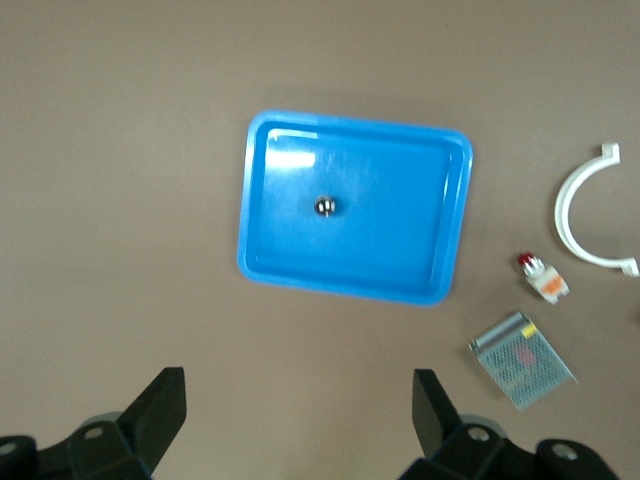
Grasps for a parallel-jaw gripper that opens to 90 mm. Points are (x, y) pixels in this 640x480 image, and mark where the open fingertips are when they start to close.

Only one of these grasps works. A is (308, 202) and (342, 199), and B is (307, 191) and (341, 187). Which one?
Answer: A

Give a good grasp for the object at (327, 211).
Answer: [[325, 191], [325, 220]]

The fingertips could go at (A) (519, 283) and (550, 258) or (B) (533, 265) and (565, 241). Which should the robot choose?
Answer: A

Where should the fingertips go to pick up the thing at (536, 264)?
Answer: [[521, 286], [553, 262]]

